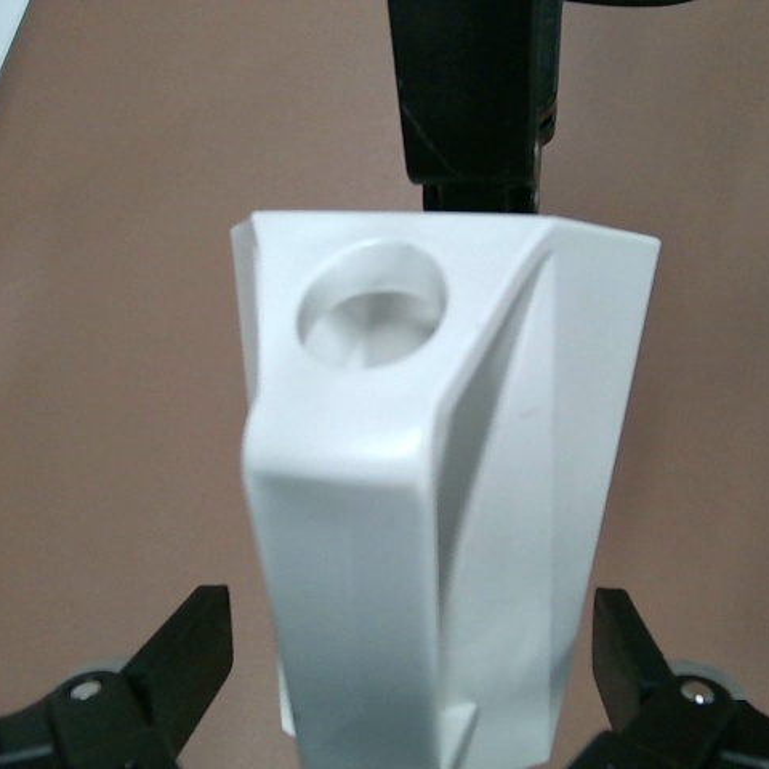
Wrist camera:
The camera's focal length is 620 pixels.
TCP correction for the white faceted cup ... right: 0 inches; up: 2 inches
